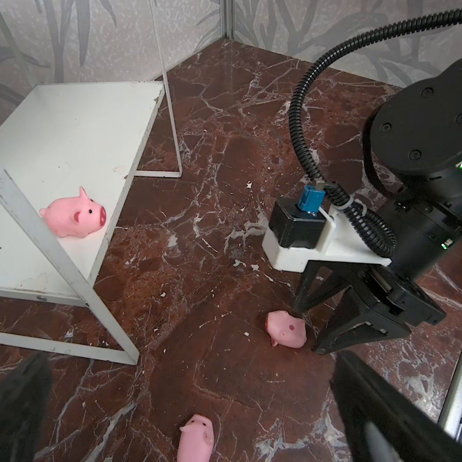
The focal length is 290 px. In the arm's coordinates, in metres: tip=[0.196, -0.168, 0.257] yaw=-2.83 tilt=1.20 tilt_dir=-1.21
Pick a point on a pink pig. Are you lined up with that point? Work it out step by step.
Pink pig: pixel (74, 216)
Going straight down, the gripper lands at: (218, 445)
Gap right in the image ≈ -0.099 m
Gap up in the image ≈ 0.122 m
Image right, in the arm's axes = (cos(yaw), sin(yaw)) = (cos(-2.83), sin(-2.83)) = (-0.952, -0.307)
Image up, in the arm's axes = (-sin(yaw), cos(yaw)) = (0.307, -0.952)
Move = gap right · image right + gap up · image up = -0.099 · (-0.952, -0.307) + 0.122 · (0.307, -0.952) = (0.132, -0.086) m
Goal = tip + move = (0.196, -0.168) + (0.132, -0.086) = (0.328, -0.254) m
Distance to move = √(0.132² + (-0.086)²) = 0.158 m
Lined up (within 0.02 m)? 0.158 ≥ 0.02, so no
